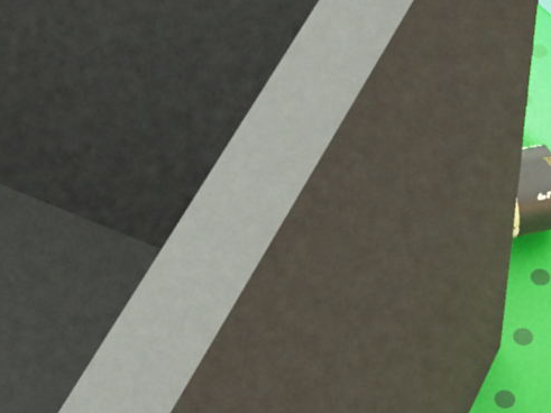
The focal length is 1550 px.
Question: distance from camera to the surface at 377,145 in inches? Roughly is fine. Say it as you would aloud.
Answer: ten inches

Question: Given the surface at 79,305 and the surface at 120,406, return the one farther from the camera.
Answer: the surface at 79,305

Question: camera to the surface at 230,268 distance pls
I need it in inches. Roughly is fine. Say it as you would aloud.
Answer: eight inches

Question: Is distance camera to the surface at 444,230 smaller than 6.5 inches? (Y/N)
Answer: N

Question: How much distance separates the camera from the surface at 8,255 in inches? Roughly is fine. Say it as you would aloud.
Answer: nineteen inches

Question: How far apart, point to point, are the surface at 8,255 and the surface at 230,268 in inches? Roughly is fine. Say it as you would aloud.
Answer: eleven inches

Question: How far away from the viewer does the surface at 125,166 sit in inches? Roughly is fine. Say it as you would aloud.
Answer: seventeen inches

